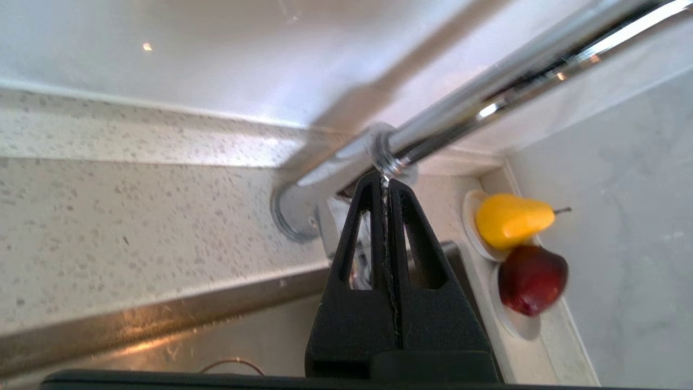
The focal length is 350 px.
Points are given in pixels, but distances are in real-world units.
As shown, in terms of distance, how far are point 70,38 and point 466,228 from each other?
1.390ft

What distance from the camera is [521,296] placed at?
418 mm

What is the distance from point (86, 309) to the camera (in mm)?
173

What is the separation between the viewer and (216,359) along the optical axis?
39.2 cm

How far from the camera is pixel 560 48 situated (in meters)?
0.153

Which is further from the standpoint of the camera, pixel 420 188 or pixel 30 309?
pixel 420 188

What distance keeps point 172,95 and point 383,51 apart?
11.7 cm

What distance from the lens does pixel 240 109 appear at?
215 millimetres

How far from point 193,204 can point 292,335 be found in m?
0.296

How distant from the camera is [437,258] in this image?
0.312 ft

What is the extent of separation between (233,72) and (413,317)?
6.11 inches

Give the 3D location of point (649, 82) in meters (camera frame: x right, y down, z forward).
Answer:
(0.340, -0.134, 0.394)

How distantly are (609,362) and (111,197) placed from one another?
0.561 meters

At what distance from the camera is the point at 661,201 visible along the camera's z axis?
40.6cm

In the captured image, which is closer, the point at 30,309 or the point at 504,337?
the point at 30,309

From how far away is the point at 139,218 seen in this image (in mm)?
204

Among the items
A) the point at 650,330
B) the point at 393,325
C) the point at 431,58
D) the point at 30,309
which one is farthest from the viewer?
the point at 650,330

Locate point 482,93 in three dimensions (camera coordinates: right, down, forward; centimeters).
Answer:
(6.7, -5.3, 17.6)

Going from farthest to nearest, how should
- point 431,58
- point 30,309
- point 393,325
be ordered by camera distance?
1. point 431,58
2. point 30,309
3. point 393,325

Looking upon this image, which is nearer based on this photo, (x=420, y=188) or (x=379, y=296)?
(x=379, y=296)

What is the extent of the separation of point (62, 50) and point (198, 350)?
33.1 centimetres

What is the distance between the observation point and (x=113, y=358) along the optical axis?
325 millimetres

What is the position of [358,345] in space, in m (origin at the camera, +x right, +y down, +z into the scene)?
(0.002, 0.032, 0.077)
